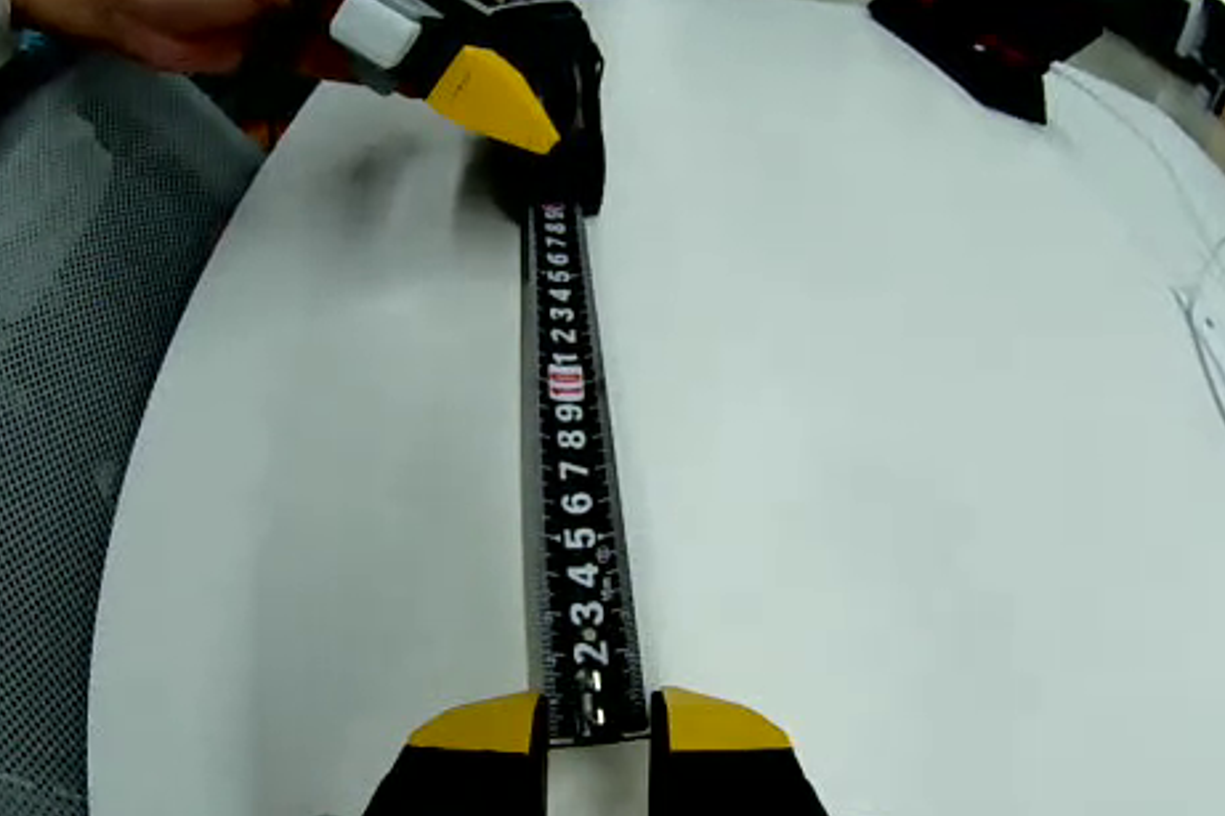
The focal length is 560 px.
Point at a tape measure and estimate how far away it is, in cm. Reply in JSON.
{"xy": [588, 679], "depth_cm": 11.6}
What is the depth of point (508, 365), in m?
0.186
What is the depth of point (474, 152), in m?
0.275
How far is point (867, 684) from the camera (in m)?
0.129
